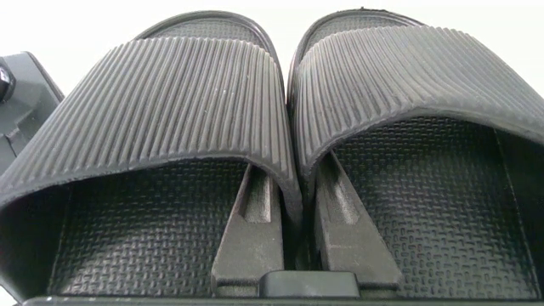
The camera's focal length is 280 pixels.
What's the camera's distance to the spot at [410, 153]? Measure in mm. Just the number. 118
